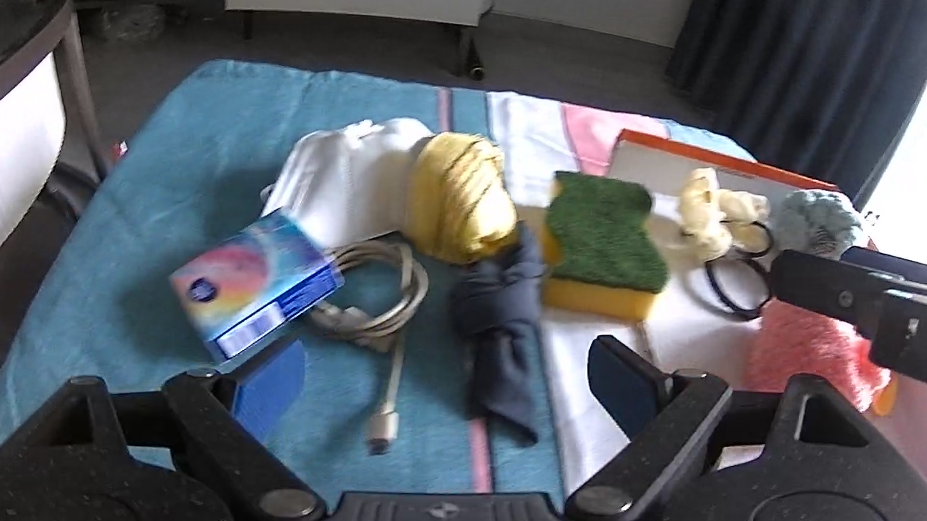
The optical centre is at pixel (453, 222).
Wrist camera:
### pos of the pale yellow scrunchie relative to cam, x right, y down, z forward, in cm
(0.5, -1.0, 28.7)

